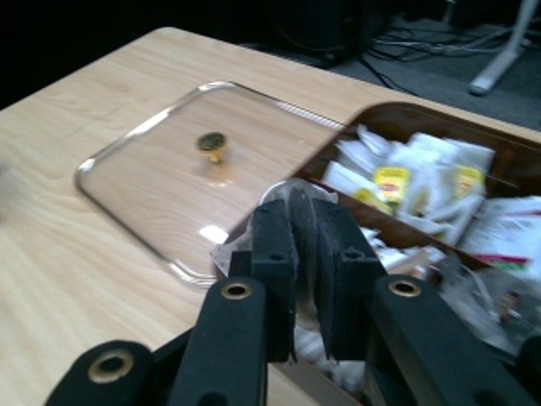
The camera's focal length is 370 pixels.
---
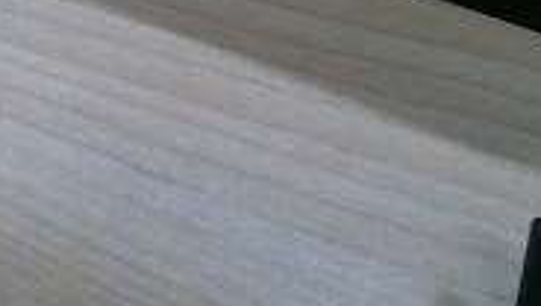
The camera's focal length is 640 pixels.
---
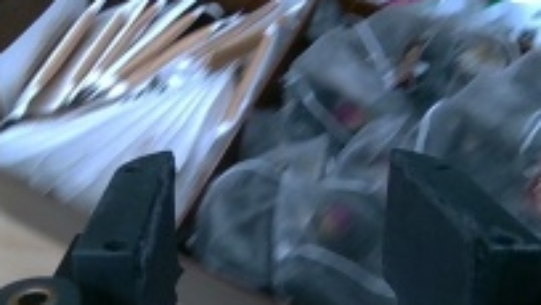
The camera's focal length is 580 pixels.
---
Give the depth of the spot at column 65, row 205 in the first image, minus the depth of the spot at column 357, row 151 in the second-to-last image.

27.0 cm.

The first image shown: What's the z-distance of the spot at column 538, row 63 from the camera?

Around 158.2 cm.

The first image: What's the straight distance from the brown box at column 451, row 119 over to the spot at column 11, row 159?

Around 50.3 cm.

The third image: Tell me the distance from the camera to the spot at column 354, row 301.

Around 15.9 cm.

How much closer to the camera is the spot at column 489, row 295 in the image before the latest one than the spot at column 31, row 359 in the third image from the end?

17.0 cm.

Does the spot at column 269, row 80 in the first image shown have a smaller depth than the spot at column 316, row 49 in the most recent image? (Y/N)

N.

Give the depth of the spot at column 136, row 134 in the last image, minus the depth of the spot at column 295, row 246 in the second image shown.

9.2 cm.

